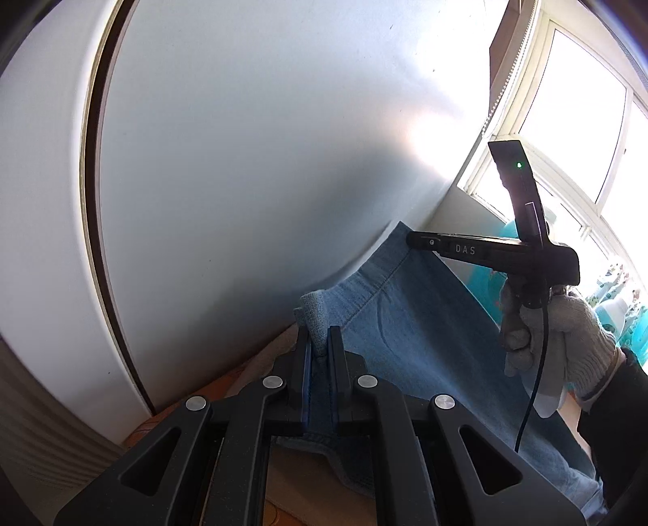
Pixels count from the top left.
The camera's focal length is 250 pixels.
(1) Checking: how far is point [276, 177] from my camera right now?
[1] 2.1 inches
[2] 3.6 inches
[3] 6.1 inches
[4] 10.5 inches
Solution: [2] 3.6 inches
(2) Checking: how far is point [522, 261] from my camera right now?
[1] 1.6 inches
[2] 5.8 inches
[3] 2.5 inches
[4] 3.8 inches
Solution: [2] 5.8 inches
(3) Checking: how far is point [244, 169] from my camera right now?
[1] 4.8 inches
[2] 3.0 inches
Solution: [2] 3.0 inches
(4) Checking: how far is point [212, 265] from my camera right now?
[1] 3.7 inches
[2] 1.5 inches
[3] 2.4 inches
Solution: [1] 3.7 inches
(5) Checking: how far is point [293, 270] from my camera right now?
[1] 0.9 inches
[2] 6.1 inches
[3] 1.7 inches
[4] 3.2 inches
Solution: [2] 6.1 inches
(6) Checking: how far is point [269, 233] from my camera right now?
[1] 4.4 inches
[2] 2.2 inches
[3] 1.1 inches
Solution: [1] 4.4 inches
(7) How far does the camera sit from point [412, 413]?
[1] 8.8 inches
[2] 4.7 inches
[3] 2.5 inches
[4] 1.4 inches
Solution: [3] 2.5 inches
